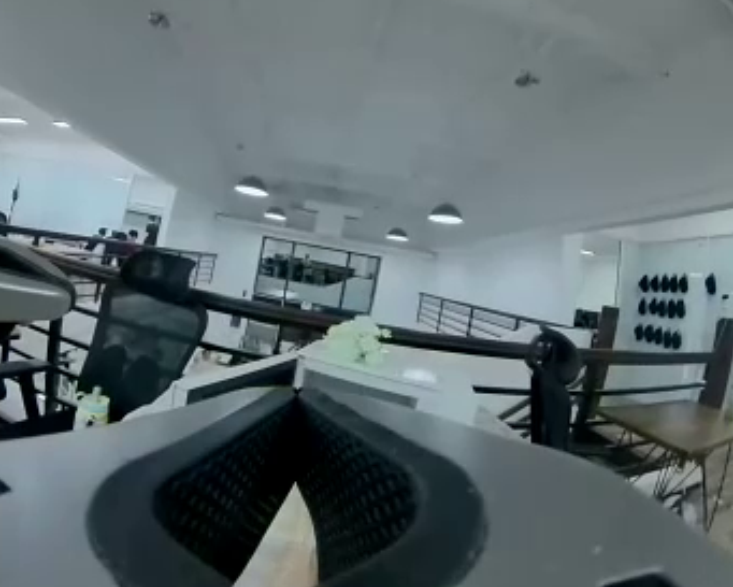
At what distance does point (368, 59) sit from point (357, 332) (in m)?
3.225

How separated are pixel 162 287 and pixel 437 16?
3041 millimetres

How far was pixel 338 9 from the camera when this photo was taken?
221.7 cm

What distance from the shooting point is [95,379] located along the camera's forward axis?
1.027 metres

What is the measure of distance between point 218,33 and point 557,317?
18.111 ft

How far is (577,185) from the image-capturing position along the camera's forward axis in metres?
3.805

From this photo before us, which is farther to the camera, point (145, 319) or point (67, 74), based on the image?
point (67, 74)

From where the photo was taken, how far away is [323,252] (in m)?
8.547

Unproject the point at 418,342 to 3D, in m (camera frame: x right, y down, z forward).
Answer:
(0.232, 0.222, 1.504)

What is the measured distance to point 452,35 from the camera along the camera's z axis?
2478mm

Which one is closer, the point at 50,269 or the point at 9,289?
the point at 9,289

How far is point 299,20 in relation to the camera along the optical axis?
7.637 feet

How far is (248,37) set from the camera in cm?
248.6

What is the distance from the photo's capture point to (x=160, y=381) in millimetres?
1046

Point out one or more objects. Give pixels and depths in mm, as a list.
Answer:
- microwave [360,373]: 785 mm

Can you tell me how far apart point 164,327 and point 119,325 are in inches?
8.67

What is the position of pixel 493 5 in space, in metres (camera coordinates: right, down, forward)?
(1.205, -2.318, 2.086)

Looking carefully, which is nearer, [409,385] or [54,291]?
[54,291]
